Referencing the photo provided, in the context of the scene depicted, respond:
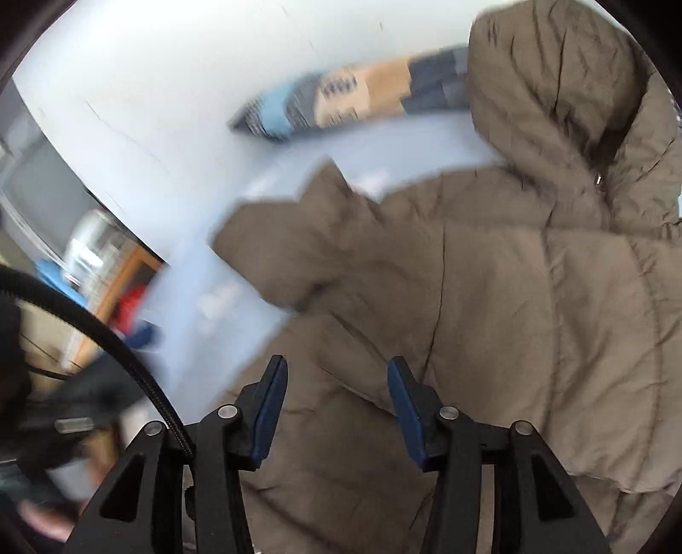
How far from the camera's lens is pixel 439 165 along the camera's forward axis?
30.9 cm

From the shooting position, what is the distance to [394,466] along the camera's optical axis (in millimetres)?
113

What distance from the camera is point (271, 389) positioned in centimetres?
8.7

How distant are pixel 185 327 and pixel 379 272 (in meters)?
0.354

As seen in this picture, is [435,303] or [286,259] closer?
[435,303]

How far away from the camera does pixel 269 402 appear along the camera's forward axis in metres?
0.081

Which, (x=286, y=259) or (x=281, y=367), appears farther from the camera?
(x=286, y=259)

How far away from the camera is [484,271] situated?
151 mm

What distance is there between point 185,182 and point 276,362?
0.805m

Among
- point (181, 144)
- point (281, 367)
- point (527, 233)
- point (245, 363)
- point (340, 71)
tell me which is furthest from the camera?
point (181, 144)

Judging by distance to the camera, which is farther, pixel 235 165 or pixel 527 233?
pixel 235 165

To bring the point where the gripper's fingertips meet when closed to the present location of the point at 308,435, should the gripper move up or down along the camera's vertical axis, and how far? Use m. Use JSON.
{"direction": "down", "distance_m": 0.053}

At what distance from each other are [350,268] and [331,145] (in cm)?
47.5

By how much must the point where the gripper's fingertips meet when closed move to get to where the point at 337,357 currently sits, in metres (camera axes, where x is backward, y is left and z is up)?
(-0.041, 0.000, -0.006)

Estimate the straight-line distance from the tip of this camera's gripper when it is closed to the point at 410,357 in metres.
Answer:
0.046

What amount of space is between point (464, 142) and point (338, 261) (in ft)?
0.986

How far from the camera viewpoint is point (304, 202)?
245 mm

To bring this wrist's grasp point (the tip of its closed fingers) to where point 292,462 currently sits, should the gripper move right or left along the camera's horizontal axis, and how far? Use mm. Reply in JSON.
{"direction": "left", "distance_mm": 29}

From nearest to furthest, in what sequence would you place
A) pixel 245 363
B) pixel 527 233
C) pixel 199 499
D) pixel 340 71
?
1. pixel 199 499
2. pixel 527 233
3. pixel 245 363
4. pixel 340 71

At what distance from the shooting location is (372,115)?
0.506 m

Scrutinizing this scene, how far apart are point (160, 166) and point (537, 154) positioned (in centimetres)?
87.5

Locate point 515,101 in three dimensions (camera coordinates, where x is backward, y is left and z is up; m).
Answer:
(-0.150, -0.165, 0.178)

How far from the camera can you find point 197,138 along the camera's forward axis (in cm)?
64.0

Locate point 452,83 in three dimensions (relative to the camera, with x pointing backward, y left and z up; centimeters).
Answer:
(-34.0, -21.9, 39.6)

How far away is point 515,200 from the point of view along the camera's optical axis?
173 millimetres

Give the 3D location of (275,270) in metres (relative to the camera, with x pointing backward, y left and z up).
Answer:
(-0.230, 0.055, 0.020)

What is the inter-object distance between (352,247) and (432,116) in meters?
0.424
